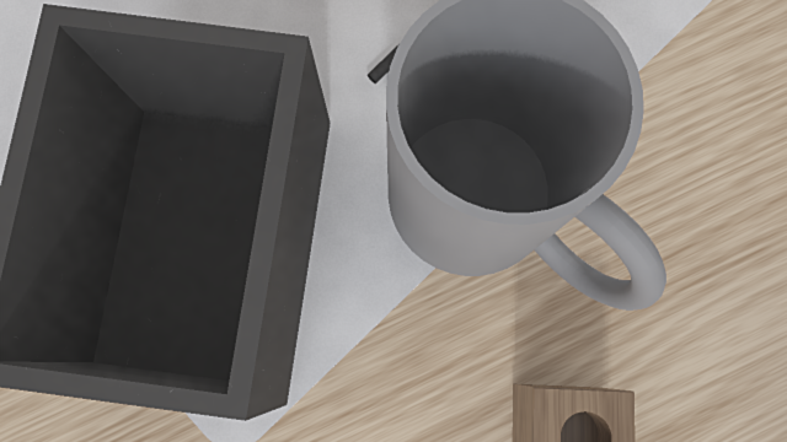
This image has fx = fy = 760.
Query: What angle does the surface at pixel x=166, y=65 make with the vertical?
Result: 0°
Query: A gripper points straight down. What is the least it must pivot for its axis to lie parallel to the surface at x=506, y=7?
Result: 0°
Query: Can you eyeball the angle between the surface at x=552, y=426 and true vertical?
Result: 90°
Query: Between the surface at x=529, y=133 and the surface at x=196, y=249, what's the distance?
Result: 14.1cm
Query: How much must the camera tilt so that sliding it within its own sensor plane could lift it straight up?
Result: 79°
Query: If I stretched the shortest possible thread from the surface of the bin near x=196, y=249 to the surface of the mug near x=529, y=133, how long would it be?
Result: 2.8cm
